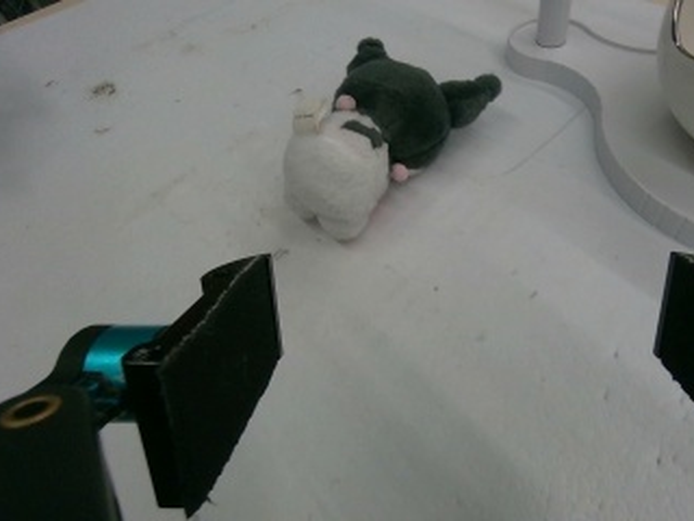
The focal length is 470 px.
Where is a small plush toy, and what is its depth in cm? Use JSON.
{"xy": [369, 137], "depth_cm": 21.4}
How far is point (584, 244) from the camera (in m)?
0.229
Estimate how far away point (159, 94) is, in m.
0.343
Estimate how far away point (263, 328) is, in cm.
9.5
